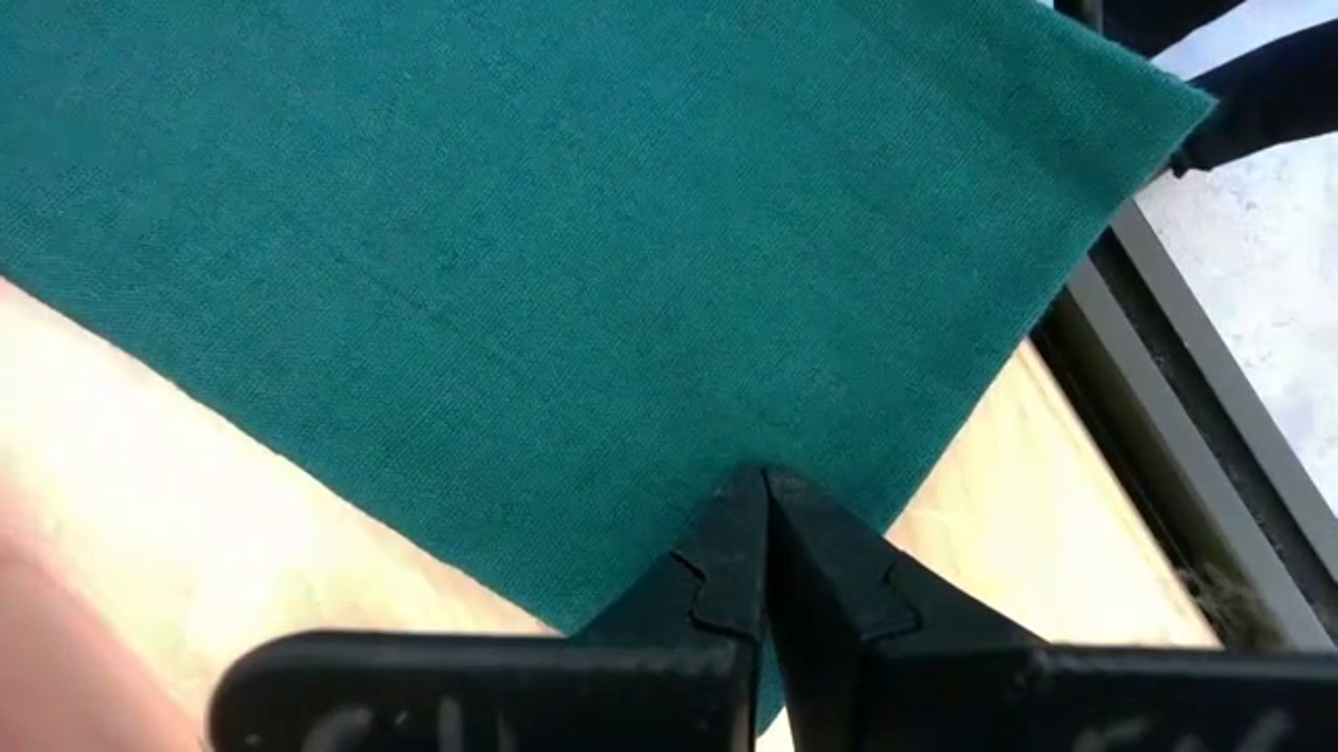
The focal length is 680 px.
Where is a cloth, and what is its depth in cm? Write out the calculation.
Location: (555, 253)
Edge pixels: (67, 315), (1037, 315)
Span in pixels = 1037 - 67 = 970 px
Real span ≈ 13.9 cm
Distance from the camera = focal length · real span / span in pixels = 680 · 13.9 / 970 = 9.7 cm
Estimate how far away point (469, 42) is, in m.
0.095
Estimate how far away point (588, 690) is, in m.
0.035
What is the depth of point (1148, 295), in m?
0.103
